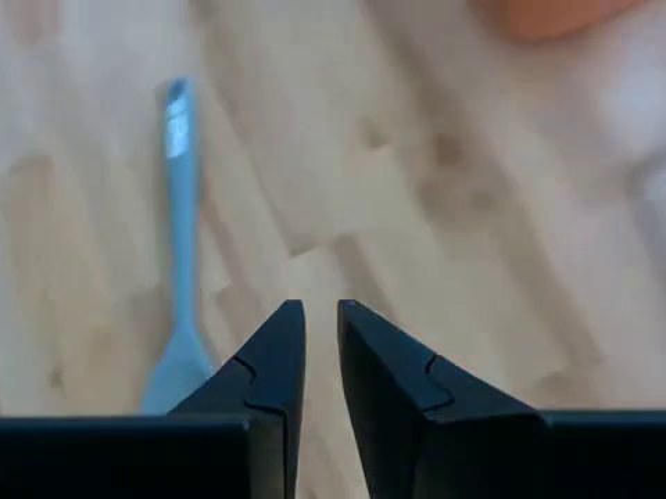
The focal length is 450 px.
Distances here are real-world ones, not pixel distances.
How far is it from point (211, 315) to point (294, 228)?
0.259 feet

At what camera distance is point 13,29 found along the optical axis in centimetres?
32.4

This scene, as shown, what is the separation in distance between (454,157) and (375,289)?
0.100 meters

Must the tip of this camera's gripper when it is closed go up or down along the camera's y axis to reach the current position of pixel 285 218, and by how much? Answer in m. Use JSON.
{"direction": "up", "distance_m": 0.039}

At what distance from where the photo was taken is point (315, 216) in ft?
0.981

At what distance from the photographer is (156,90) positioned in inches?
12.36

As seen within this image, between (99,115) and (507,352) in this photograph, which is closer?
(507,352)

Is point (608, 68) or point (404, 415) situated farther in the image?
point (608, 68)

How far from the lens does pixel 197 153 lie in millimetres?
306

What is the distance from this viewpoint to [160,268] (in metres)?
0.295

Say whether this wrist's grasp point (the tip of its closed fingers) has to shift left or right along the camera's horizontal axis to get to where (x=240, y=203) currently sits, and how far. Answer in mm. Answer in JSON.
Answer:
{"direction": "left", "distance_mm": 62}

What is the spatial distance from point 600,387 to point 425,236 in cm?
13.4

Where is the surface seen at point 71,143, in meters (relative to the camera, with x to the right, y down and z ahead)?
(-0.189, -0.077, 0.309)

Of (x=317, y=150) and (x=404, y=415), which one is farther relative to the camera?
(x=317, y=150)

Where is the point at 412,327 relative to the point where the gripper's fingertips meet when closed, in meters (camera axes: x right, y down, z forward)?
(0.049, 0.030, 0.178)

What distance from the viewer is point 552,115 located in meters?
0.306

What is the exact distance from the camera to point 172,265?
0.969 feet

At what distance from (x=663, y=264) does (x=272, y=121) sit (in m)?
0.259

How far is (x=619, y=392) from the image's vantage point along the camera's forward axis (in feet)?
0.922

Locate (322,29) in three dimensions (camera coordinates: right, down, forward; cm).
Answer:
(-0.8, -15.4, 31.8)

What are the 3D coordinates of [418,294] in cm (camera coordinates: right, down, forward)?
(5.2, 2.8, 29.1)

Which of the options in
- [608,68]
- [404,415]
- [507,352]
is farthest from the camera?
[608,68]

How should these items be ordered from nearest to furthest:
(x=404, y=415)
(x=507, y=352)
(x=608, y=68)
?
1. (x=404, y=415)
2. (x=507, y=352)
3. (x=608, y=68)

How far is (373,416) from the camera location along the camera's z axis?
82 mm

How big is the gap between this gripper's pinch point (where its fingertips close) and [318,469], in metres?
0.203

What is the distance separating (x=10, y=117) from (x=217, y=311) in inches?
8.52

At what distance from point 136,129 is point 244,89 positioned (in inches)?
3.24
